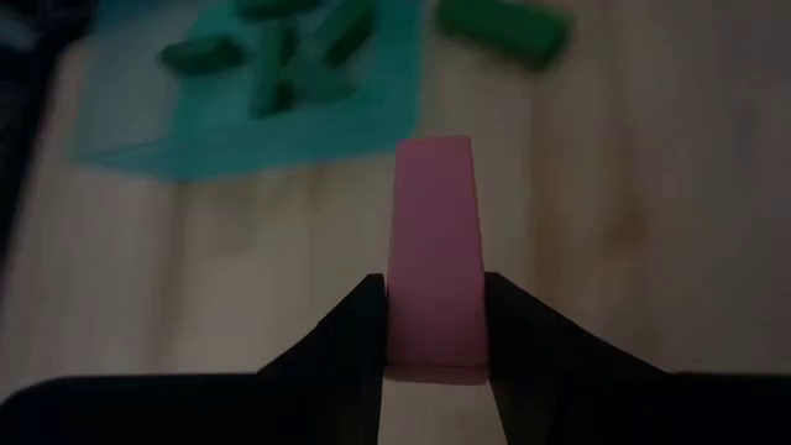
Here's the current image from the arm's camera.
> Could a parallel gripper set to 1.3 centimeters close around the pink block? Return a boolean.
false
